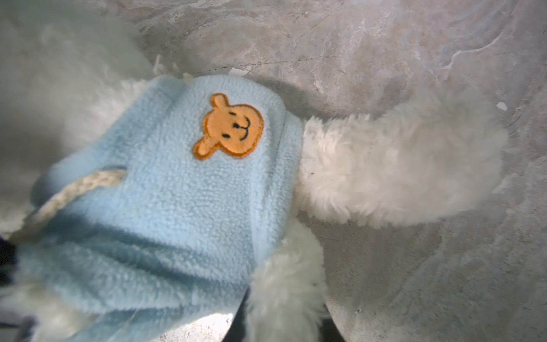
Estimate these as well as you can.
### If the two vertical halves of the frame changed places, would the teddy bear located at (399,165) be found to the right of the centre line?
no

### If you stood in front of the camera looking at it, would the light-blue fleece garment located at (177,192) be on your right?
yes

### If the goal is to get the light-blue fleece garment located at (177,192) nearer the photo's vertical midline, should I tap its left or right side?
left

